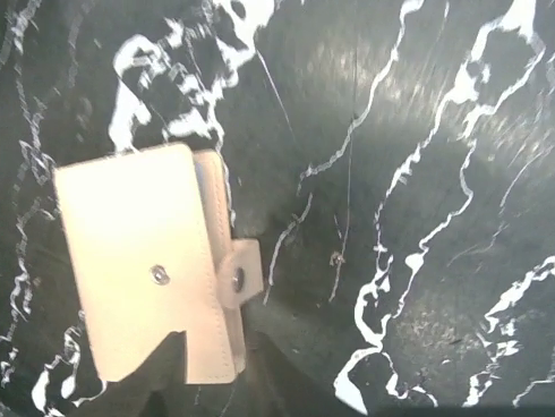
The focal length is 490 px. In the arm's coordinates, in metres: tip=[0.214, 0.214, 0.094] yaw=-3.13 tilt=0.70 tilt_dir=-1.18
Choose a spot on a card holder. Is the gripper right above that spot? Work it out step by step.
Card holder: pixel (143, 266)
Where the gripper would land: (248, 282)
Offset right in the image: about -0.044 m
Offset up in the image: about 0.006 m
Image right, in the arm's axes = (cos(yaw), sin(yaw)) = (cos(-3.13), sin(-3.13)) = (-1.000, -0.012)
Image up, in the arm's axes = (-sin(yaw), cos(yaw)) = (0.012, -1.000)
Move = offset right * image right + offset up * image up = -0.044 * (-1.000, -0.012) + 0.006 * (0.012, -1.000) = (0.044, -0.005) m
New position = tip + move = (0.214, 0.214) + (0.044, -0.005) = (0.258, 0.209) m
Distance to move = sqrt(0.044^2 + (-0.005)^2) = 0.044 m
Lined up (within 0.02 m)? 0.044 >= 0.02, so no
